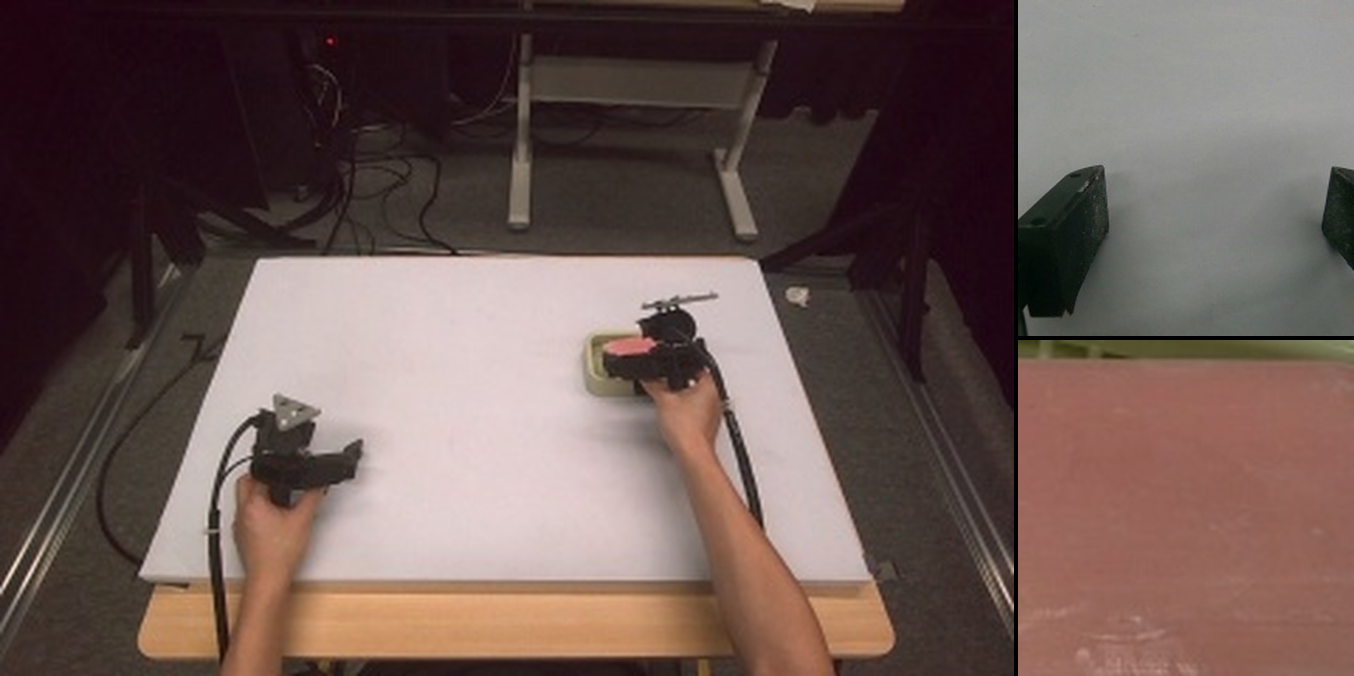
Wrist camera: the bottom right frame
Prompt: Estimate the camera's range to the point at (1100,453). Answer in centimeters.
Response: 7.7 centimeters

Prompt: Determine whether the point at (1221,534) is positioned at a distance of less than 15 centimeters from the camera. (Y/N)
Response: Y

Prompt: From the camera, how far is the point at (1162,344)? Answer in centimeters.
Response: 12.4 centimeters

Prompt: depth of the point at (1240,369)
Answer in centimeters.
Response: 8.7 centimeters

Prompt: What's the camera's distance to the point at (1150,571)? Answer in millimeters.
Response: 72 millimeters

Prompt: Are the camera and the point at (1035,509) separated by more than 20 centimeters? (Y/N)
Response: N

